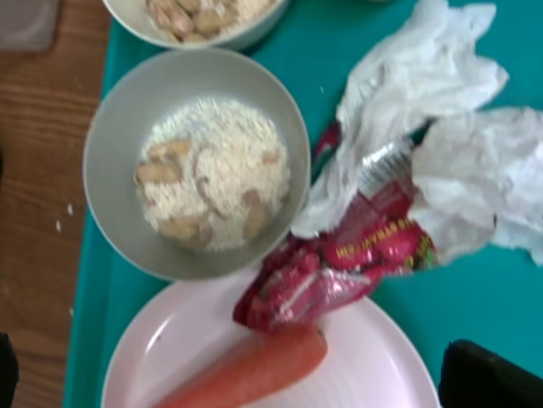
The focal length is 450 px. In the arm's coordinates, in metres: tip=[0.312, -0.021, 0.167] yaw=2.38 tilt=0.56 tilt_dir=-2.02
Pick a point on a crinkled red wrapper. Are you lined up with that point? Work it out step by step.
Crinkled red wrapper: at (321, 272)
Where the gripper would land: (272, 292)
Offset right in the image ≈ 0.022 m
Offset up in the image ≈ 0.009 m
Image right, in the arm's axes = (cos(yaw), sin(yaw)) = (cos(2.38), sin(2.38)) = (-0.724, 0.690)
Image up, in the arm's axes = (-sin(yaw), cos(yaw)) = (-0.690, -0.724)
Move = offset right × image right + offset up × image up = 0.022 × (-0.724, 0.690) + 0.009 × (-0.690, -0.724) = (-0.022, 0.009) m
Target = tip + move = (0.312, -0.021) + (-0.022, 0.009) = (0.290, -0.012) m
Length of the move = √((-0.022)² + 0.009²) = 0.024 m
Lined up (within 0.02 m)? 0.024 ≥ 0.02, so no
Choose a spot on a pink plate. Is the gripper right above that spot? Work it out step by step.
Pink plate: at (364, 403)
Where the gripper would land: (272, 292)
Offset right in the image ≈ 0.045 m
Offset up in the image ≈ -0.066 m
Image right, in the arm's axes = (cos(yaw), sin(yaw)) = (cos(2.38), sin(2.38)) = (-0.724, 0.690)
Image up, in the arm's axes = (-sin(yaw), cos(yaw)) = (-0.690, -0.724)
Move = offset right × image right + offset up × image up = 0.045 × (-0.724, 0.690) + (-0.066) × (-0.690, -0.724) = (0.013, 0.079) m
Target = tip + move = (0.312, -0.021) + (0.013, 0.079) = (0.325, 0.058) m
Length of the move = √(0.013² + 0.079²) = 0.080 m
Lined up (within 0.02 m)? 0.080 ≥ 0.02, so no
